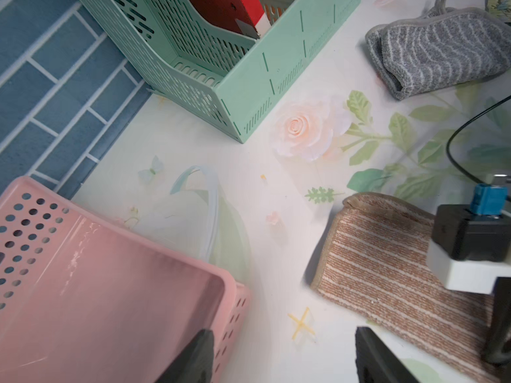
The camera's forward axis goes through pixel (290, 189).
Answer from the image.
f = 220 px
Question: Give me the position of the yellow cross, taking the gripper's closed fingertip point as the reference, in cm along the camera axes (x forward, y left, z up).
Answer: [13.4, -1.3, -6.7]

Question: With the camera at the origin and axes x forward, y left, z up, what are the coordinates of the dishcloth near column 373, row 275 in cm?
Answer: [23.1, -9.1, -7.4]

